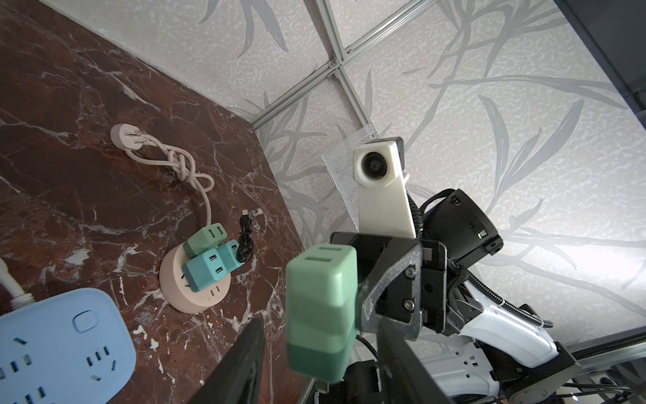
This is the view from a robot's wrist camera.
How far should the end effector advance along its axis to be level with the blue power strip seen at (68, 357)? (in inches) about 2 inches
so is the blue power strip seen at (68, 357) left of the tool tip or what yes
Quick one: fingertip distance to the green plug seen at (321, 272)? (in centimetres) about 3 centimetres
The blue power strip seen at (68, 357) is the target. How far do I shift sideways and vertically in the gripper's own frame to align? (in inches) left: 8 inches and down: 4 inches
